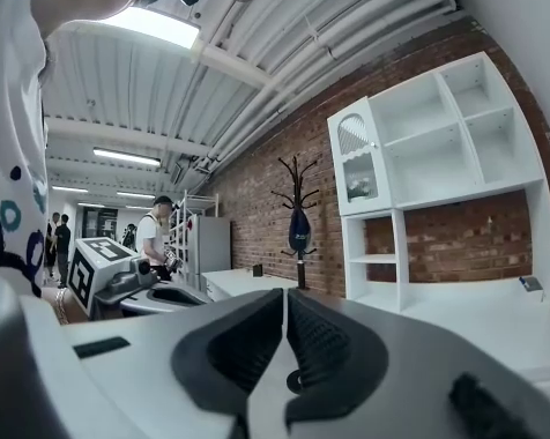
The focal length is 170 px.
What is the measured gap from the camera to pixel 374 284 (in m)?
0.989

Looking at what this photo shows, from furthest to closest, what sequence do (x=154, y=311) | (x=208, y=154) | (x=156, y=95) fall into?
1. (x=208, y=154)
2. (x=156, y=95)
3. (x=154, y=311)

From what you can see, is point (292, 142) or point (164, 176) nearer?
point (292, 142)

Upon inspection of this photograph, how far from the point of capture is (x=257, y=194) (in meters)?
2.281

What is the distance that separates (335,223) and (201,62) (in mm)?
1910

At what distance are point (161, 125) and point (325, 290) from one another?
129.62 inches

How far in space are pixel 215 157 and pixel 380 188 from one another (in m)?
2.796

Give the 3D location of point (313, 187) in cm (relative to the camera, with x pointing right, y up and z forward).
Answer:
(34.9, 28.5, 152.3)

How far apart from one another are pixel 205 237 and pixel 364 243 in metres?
2.156

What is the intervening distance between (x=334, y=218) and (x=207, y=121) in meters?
2.458

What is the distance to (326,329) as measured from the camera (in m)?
0.075

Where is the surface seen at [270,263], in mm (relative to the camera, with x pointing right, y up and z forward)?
(-48, -509, 1972)

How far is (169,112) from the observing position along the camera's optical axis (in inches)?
83.03

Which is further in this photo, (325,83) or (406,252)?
(325,83)

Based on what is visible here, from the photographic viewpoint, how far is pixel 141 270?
0.653 ft

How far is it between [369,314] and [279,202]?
1.848 m

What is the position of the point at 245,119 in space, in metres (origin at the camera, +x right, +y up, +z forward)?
(-0.365, 1.187, 1.873)

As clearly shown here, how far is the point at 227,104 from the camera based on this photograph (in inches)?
82.38

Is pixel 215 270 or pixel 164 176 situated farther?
pixel 164 176

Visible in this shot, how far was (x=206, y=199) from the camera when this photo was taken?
10.792 feet

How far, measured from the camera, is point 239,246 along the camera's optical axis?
2.578 meters

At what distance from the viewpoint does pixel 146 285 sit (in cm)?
19.9

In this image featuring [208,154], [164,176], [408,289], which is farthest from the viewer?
[164,176]
